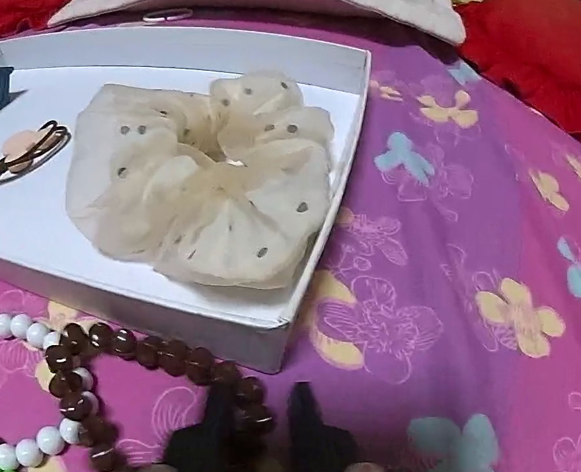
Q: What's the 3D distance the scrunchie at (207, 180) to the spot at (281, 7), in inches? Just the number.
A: 12.5
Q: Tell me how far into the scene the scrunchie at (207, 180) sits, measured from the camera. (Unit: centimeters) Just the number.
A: 14.8
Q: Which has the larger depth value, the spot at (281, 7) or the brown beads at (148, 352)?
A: spot at (281, 7)
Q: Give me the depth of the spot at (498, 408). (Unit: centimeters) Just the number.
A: 12.5
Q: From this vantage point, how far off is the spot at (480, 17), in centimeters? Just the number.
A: 36.2
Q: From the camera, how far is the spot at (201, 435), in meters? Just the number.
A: 0.085
